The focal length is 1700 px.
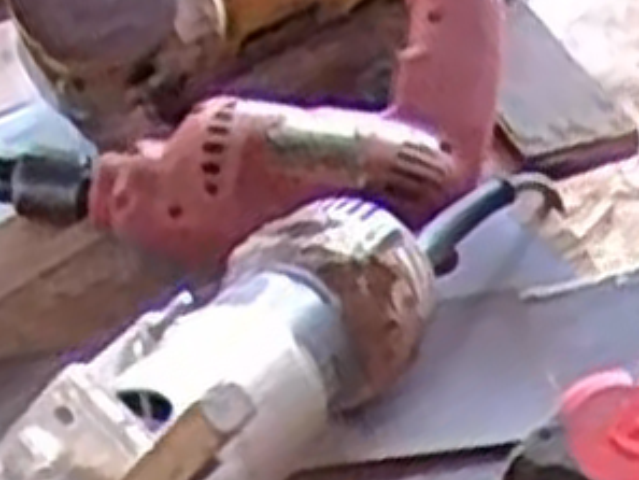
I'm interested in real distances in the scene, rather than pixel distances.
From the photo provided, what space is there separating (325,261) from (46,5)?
19.0cm

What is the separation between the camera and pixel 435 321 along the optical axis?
28.36 inches

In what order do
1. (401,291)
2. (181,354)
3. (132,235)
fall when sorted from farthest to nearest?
(132,235)
(401,291)
(181,354)

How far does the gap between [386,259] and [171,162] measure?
125 millimetres

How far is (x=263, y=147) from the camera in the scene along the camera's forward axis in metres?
0.749

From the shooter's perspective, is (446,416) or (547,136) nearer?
(446,416)

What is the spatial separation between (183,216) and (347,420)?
0.126m

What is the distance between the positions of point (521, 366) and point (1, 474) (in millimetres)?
247

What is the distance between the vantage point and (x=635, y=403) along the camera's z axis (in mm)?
678

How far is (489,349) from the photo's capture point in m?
0.727

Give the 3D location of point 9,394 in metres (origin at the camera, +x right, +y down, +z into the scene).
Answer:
(-0.133, 0.066, 0.729)

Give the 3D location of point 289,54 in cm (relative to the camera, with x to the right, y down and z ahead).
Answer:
(-1.5, -9.4, 85.8)

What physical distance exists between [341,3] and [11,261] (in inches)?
8.68

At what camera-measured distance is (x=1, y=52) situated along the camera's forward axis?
0.873 meters

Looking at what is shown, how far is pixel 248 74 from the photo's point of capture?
2.794 feet

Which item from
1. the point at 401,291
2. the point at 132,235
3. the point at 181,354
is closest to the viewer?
the point at 181,354

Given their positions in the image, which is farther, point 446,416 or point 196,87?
point 196,87

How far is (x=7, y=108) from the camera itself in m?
0.858

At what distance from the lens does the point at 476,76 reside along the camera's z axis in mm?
802

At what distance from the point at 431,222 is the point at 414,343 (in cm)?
6.2

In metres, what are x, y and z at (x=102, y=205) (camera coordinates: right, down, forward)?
(-0.098, -0.016, 0.770)

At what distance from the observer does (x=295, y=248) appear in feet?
2.211

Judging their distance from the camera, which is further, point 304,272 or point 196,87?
point 196,87
